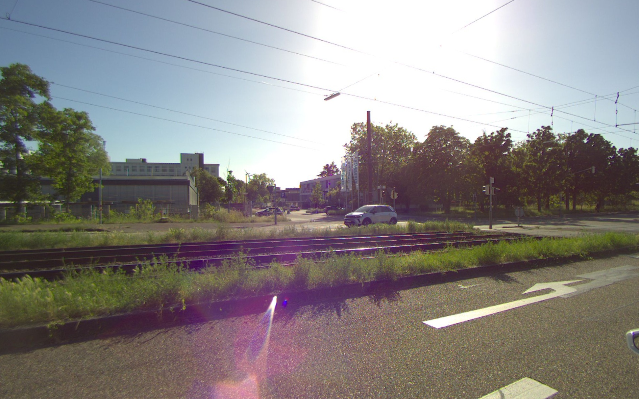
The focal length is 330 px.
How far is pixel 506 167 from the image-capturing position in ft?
154

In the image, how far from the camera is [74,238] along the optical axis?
10.4m

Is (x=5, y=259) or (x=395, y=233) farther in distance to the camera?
(x=395, y=233)

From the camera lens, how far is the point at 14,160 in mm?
21386

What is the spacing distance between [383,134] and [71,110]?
49.0 metres

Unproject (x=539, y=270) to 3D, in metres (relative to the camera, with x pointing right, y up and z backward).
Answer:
(4.87, -1.53, -7.37)

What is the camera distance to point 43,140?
2368cm

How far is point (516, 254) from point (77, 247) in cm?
1215

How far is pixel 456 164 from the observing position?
44809mm

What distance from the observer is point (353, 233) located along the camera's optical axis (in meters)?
15.1

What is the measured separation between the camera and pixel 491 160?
44.8 metres

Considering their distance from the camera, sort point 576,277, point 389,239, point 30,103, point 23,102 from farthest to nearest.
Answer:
point 30,103 → point 23,102 → point 389,239 → point 576,277

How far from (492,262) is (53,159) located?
2866cm

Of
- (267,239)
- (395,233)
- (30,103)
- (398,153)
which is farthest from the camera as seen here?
(398,153)

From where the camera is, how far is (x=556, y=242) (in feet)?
32.0

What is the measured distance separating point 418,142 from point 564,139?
32.2m

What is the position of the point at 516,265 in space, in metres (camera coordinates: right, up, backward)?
(4.71, -1.52, -7.95)

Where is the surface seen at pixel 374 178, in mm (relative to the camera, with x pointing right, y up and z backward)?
(9520, 3566, -57789)

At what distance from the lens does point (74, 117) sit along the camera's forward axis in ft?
72.8

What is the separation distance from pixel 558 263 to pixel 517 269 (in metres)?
1.66

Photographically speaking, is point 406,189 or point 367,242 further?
point 406,189

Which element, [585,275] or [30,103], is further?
[30,103]

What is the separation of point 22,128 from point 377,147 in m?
48.4
